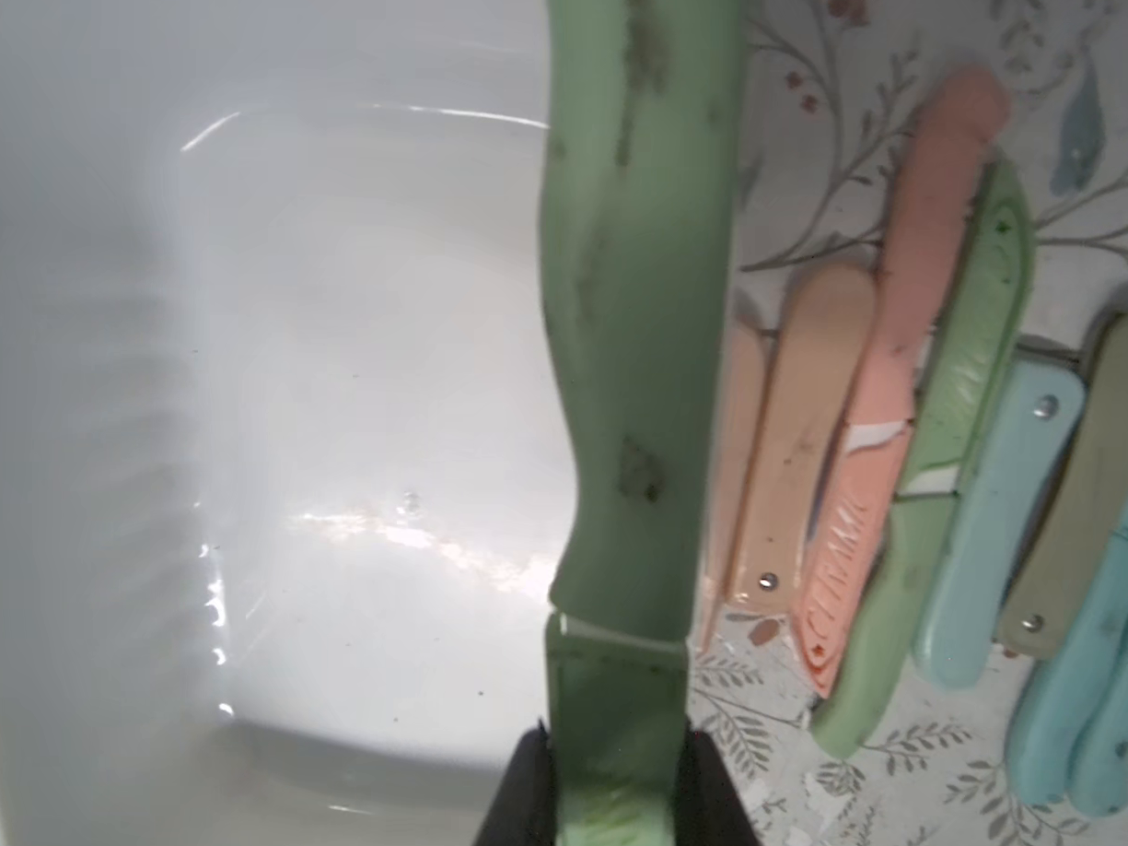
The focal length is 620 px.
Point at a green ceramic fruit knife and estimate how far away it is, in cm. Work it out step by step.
Location: (979, 326)
Endpoints: (840, 758), (1022, 190)
Size in the image = sqrt((1022 - 840)^2 + (758 - 190)^2) = 596 px
Real size ≈ 17.0 cm
Depth = focal length * real size / size in the image = 620 * 17.0 / 596 = 17.7 cm
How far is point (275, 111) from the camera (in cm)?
16.6
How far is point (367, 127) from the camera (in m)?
0.166
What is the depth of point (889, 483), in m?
0.181
